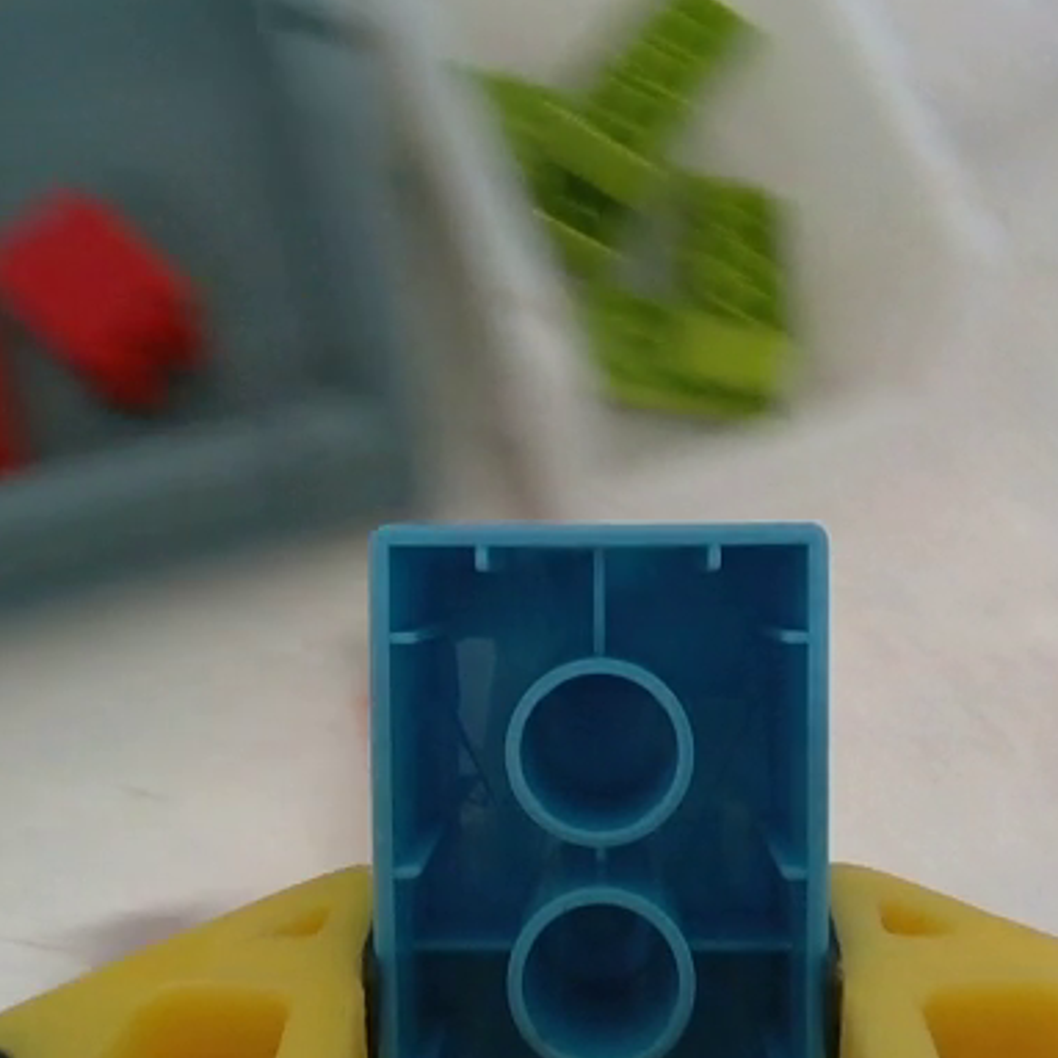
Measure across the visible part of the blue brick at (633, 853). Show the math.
True size ≈ 3.1 cm
Endpoints: (374, 853), (824, 853)
Size in the image = 824 - 374 = 450 px
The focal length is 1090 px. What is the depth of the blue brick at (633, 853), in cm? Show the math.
Depth = focal length * true size / size in the image = 1090 * 3.1 / 450 = 7.5 cm
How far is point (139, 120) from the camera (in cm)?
31.0
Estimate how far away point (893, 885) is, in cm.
8.4
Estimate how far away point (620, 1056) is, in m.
0.072
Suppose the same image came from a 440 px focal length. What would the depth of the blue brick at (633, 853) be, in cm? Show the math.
Depth = focal length * true size / size in the image = 440 * 3.1 / 450 = 3.0 cm
